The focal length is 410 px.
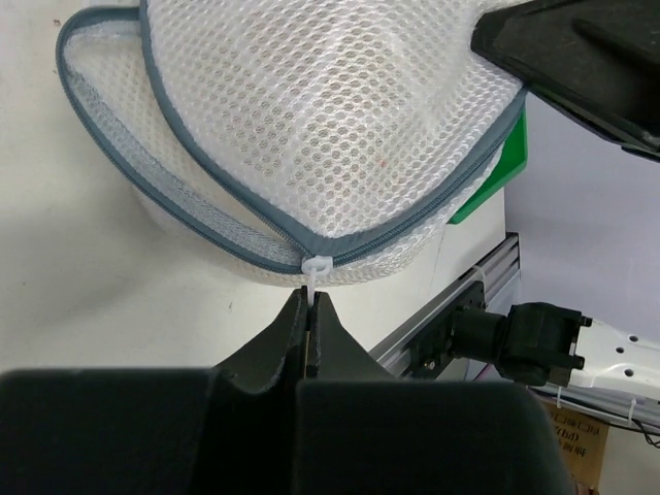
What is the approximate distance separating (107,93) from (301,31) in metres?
0.07

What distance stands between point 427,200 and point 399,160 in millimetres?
17

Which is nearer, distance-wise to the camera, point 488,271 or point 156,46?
point 156,46

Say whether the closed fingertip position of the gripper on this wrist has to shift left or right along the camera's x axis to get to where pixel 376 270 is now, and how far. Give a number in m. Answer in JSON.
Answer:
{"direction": "right", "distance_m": 0.023}

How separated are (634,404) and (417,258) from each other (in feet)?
1.67

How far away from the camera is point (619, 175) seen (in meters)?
0.60

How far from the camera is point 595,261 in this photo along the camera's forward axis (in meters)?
0.66

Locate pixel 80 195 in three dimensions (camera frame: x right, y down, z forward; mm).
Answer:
(-124, -27, 201)

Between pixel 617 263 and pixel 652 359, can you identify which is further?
pixel 617 263

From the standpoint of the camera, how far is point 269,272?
0.469ft

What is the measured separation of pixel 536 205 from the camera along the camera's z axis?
2.261 feet

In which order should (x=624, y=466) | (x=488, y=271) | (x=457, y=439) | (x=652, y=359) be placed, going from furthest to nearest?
(x=624, y=466)
(x=488, y=271)
(x=652, y=359)
(x=457, y=439)

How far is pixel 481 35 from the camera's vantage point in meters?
0.15

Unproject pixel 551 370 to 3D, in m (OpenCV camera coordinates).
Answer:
(0.233, 0.126, 0.418)

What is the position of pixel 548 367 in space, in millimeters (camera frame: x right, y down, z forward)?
(229, 123, 418)

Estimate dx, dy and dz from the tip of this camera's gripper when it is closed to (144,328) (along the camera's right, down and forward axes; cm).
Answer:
(-9.9, 2.7, 8.0)

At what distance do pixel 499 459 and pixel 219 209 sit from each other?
129mm

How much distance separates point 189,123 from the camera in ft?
0.44

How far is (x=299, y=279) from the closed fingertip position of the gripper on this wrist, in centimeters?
1.0

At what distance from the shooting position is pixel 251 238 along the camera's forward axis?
0.463ft

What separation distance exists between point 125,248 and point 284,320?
5.78 inches

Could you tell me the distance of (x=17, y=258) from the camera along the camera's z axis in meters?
0.18

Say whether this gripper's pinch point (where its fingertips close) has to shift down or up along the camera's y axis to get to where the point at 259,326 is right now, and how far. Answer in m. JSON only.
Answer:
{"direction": "down", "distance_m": 0.038}

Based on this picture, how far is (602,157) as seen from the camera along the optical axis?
603 millimetres

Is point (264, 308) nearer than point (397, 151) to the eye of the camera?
No

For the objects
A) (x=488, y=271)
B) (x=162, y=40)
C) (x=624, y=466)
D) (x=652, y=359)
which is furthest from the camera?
(x=624, y=466)

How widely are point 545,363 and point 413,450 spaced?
17.87 inches
